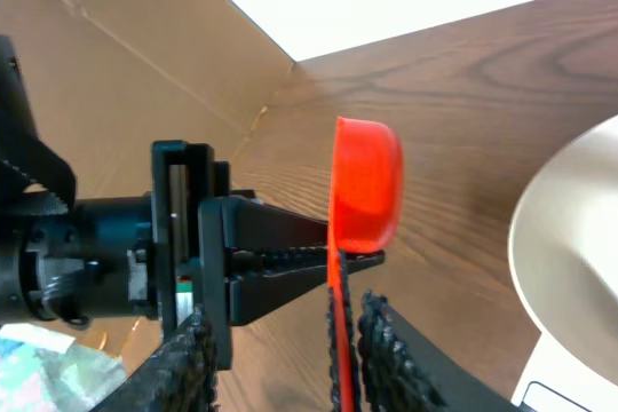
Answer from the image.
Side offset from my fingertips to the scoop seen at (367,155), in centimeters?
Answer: right 3.9 cm
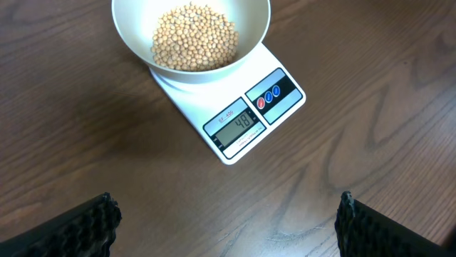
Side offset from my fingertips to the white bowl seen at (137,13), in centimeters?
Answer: left 10.8 cm
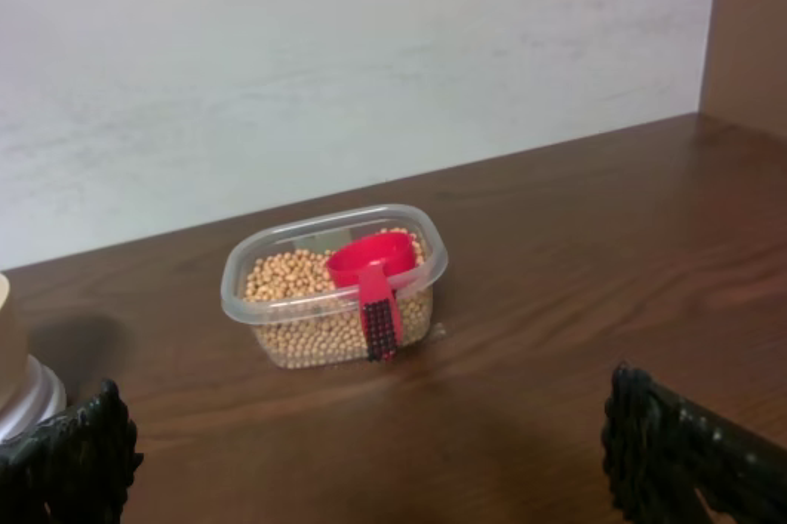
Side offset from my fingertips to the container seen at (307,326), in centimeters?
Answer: left 3.5 cm
